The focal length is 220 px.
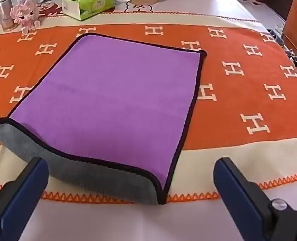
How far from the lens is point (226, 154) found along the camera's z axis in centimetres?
32.0

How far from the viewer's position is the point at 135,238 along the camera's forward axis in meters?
0.244

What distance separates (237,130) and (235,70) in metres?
0.162

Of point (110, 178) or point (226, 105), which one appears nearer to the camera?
point (110, 178)

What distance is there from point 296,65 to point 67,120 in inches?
81.81

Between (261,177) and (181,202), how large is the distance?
5.27 inches

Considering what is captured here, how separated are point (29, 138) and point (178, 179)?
0.742ft

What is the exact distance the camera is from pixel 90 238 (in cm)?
23.8

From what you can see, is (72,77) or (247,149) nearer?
(247,149)

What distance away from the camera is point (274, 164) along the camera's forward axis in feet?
1.011

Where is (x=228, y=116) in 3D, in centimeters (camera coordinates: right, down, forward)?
(14.2, -0.5, 36.5)

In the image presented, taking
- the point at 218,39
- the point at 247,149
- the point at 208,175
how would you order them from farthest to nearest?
the point at 218,39 > the point at 247,149 > the point at 208,175

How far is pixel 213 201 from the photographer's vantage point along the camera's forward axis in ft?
0.904

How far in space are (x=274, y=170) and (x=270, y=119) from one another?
0.345 ft

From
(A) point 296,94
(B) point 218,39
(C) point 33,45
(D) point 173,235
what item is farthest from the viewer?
(B) point 218,39

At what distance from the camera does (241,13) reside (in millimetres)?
630

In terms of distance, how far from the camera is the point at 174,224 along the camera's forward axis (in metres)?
0.257

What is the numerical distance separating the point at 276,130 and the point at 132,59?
31.9 centimetres

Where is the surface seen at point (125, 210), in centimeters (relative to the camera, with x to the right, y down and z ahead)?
(-2.8, 11.9, 26.4)

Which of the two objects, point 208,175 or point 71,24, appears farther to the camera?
point 71,24

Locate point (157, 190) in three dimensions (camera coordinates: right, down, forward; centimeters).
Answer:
(1.1, 8.4, 25.1)

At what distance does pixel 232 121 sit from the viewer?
1.172 ft

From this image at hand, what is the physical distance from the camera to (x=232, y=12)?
2.074 feet
